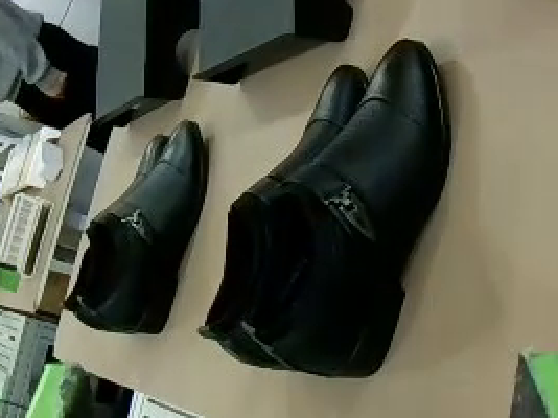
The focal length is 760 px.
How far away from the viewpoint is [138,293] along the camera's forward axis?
2.843 feet

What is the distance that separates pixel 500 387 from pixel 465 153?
0.18m

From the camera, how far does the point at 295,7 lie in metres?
0.71

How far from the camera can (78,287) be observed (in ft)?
2.99

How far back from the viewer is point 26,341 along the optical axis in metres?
2.10

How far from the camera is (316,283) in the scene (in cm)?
52.1

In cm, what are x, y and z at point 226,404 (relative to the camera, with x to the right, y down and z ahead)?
(-5.1, 19.2, 72.4)

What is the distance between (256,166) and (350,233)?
31.9cm

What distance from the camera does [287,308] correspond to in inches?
21.12

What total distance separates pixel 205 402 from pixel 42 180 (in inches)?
72.79

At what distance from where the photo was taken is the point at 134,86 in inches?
42.31

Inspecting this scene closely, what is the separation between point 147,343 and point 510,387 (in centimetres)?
57.1

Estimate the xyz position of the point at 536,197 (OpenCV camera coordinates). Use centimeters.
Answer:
(16.9, -0.7, 47.9)

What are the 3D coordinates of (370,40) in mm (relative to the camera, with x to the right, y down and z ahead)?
(88, -160, 706)

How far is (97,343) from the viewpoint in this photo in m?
1.07

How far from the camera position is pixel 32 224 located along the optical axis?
2.30m

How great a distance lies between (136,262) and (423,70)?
435 millimetres

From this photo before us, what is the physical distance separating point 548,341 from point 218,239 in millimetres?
473
